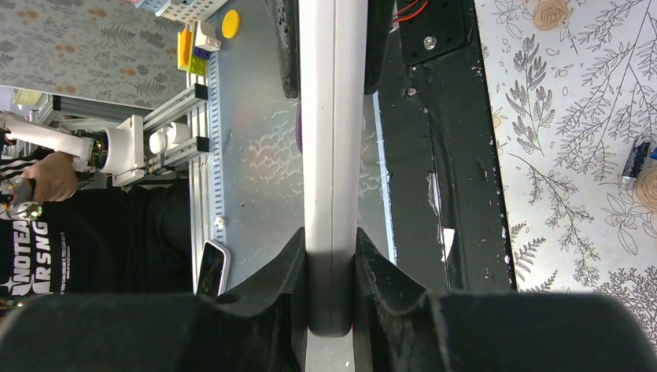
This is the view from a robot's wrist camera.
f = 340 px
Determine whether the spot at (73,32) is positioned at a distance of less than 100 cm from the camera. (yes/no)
no

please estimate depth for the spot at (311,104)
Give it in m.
0.09 m

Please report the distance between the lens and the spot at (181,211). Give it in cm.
80 cm

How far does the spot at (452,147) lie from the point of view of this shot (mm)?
356 mm

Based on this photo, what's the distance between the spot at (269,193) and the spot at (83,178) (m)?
0.55 m

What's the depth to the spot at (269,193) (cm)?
54 cm

